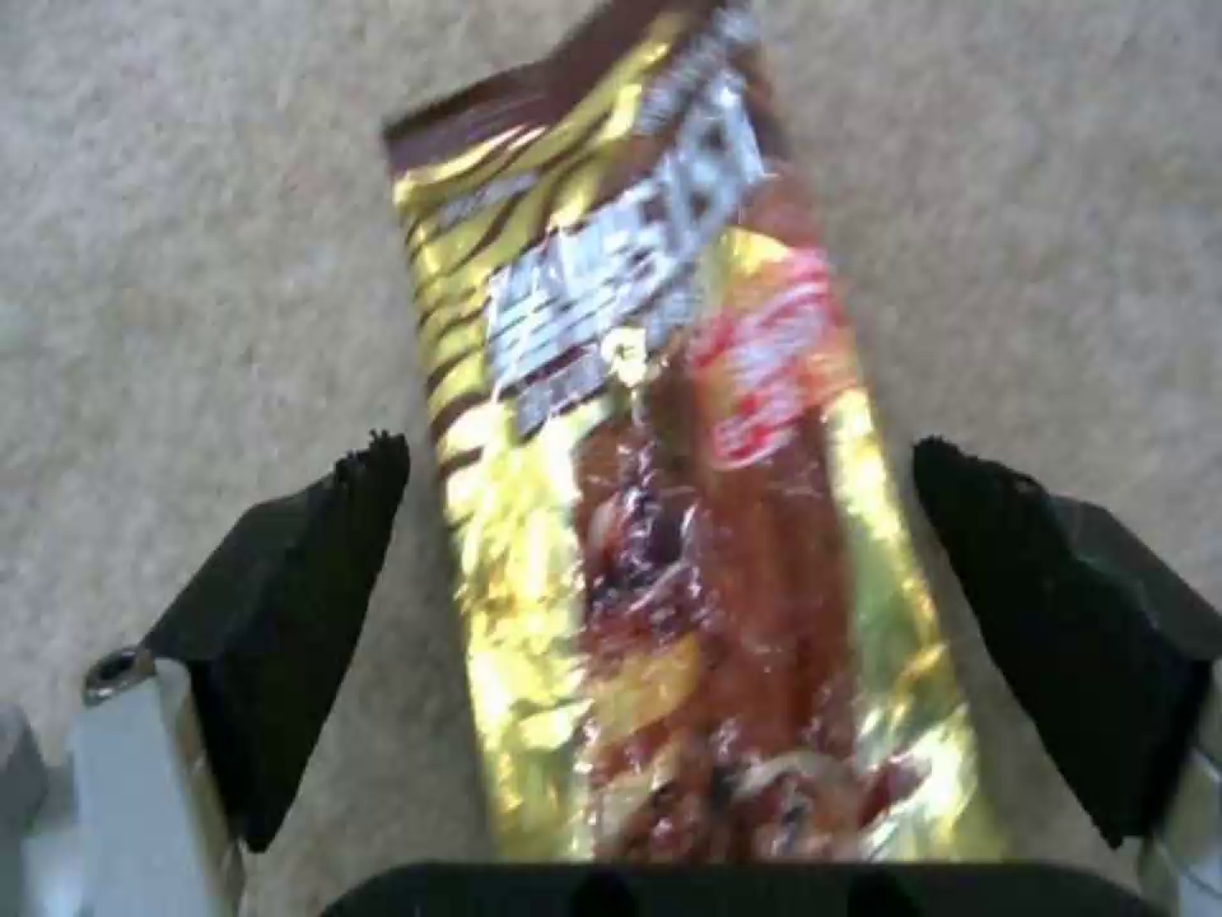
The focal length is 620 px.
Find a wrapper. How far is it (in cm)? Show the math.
Position in the image: (710, 673)
Opposite edges: (447, 518), (869, 413)
Apparent size = √((869 − 447)² + (518 − 413)²) = 435 px
Actual size ≈ 8.0 cm
Depth = focal length × actual size ÷ apparent size = 620 × 8.0 ÷ 435 = 11.4 cm
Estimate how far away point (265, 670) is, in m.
0.077
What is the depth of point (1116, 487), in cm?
12.4
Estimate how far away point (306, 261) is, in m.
0.155
